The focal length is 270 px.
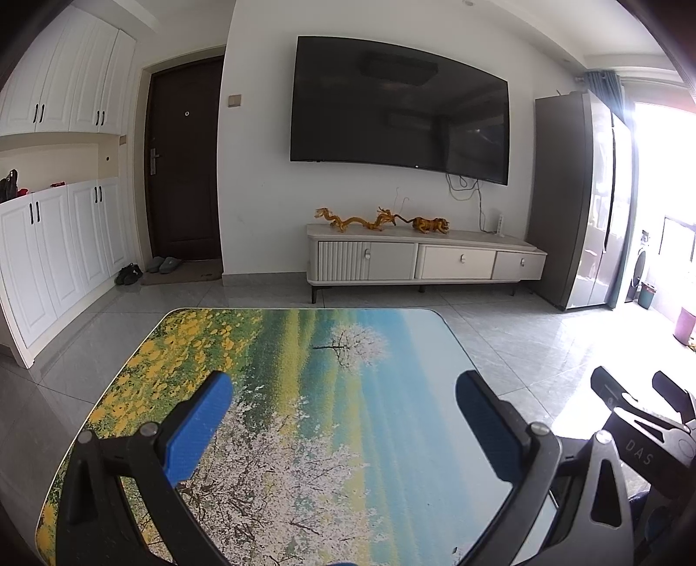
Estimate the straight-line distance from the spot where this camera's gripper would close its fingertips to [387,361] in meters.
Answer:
0.288

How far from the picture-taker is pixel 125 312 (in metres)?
1.371

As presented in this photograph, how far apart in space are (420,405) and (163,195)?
8.680 feet

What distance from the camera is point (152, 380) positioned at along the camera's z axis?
31.6 centimetres

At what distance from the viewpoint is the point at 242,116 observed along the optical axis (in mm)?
1330

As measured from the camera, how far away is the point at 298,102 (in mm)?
1275

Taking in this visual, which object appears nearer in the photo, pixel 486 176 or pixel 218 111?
pixel 218 111

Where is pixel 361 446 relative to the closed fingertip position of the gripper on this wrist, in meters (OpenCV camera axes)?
(0.019, 0.135, 0.130)

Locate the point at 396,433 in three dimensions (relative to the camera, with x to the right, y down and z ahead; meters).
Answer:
(0.060, 0.164, 0.277)

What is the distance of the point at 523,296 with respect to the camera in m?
1.803

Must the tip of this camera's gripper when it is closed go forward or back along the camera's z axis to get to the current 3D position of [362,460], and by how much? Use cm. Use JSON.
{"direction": "forward", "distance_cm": 11.4}

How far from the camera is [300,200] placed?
1.585m

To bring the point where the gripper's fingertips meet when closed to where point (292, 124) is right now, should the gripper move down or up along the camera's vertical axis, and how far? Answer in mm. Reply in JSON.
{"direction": "up", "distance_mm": 1029}

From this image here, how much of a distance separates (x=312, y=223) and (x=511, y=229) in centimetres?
165.8

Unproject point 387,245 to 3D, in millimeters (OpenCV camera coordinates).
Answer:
(249, -274, 1500)

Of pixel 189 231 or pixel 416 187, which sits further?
pixel 189 231

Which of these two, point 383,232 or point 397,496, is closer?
point 397,496

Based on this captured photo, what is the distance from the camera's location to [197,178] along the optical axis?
194.1 cm

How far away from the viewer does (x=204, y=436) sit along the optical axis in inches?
2.97

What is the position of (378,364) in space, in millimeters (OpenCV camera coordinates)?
(52, 108, 394)

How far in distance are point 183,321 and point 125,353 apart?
101.0 centimetres

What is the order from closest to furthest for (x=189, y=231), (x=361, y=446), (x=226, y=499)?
1. (x=226, y=499)
2. (x=361, y=446)
3. (x=189, y=231)

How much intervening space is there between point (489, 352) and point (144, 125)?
3.226 metres

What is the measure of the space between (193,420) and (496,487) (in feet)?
0.968

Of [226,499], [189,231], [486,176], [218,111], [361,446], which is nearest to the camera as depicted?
[226,499]

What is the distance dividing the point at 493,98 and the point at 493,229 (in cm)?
107.5

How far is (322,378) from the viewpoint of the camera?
0.363 meters
